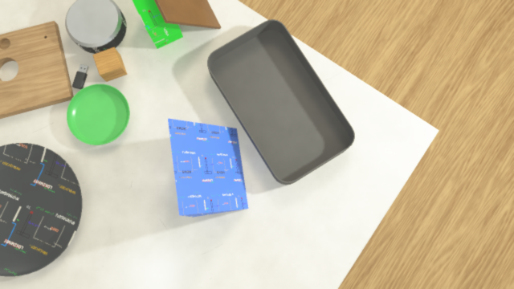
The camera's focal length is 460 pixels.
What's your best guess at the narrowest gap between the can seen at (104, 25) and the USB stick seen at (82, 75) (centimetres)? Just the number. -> 2.1
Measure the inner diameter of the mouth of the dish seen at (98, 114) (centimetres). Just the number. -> 9.1
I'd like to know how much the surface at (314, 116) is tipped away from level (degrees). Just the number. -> 0
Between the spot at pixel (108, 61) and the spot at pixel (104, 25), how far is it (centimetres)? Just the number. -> 5.7
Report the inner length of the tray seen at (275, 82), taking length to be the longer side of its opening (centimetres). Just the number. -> 22.2
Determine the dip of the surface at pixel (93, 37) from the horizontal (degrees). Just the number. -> 0
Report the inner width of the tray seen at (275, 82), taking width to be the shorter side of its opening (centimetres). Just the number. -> 12.8
